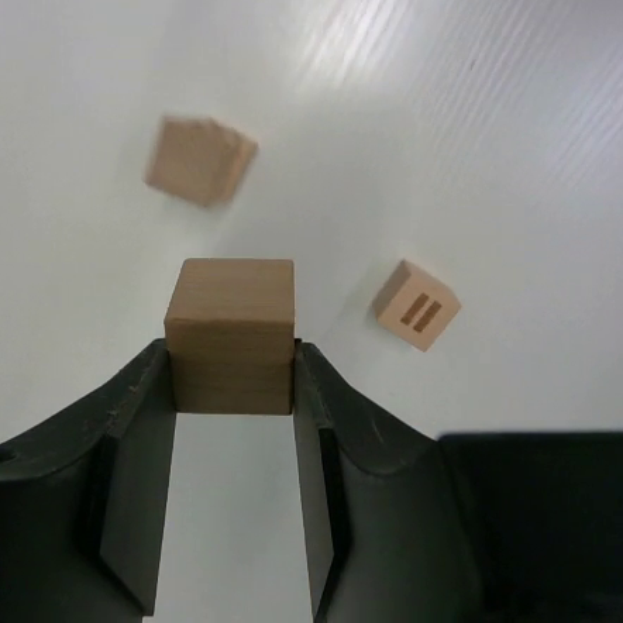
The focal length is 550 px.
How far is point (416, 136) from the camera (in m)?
0.27
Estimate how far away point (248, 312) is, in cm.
13.0
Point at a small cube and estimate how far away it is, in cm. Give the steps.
Position in the image: (415, 306)
Endpoints: (385, 286), (444, 327)
Size in pixels = √((444 − 385)² + (327 − 286)²) = 72 px
True size ≈ 3.5 cm
Depth = focal length × true size ÷ size in pixels = 550 × 3.5 ÷ 72 = 26.7 cm
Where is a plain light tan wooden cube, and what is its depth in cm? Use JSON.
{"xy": [202, 157], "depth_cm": 23.7}
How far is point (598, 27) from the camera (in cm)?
24.5
